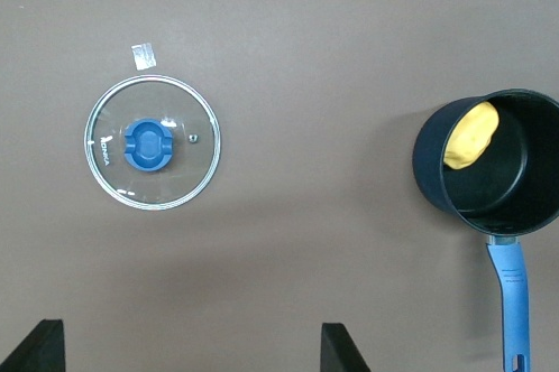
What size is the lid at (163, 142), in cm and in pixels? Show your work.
Physical size ≈ 16.8 cm
Opposite edges: (85, 142), (219, 142)
Apparent size = 219 - 85 = 134 px
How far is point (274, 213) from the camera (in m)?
0.57
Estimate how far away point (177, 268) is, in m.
0.57
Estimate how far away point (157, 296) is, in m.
0.57
